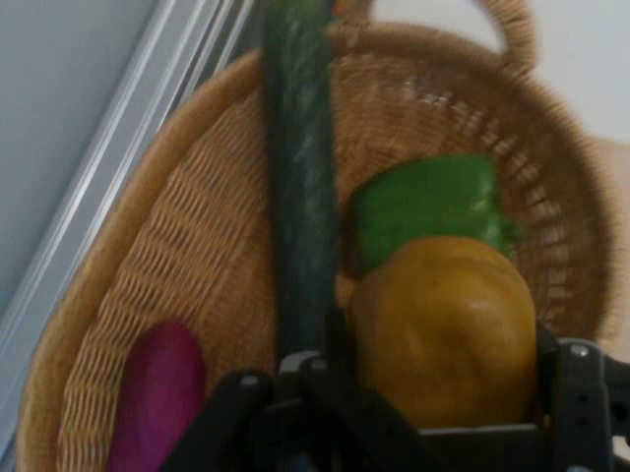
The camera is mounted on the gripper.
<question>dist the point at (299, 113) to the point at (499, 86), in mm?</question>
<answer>105 mm</answer>
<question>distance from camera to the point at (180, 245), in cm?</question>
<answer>37.0 cm</answer>
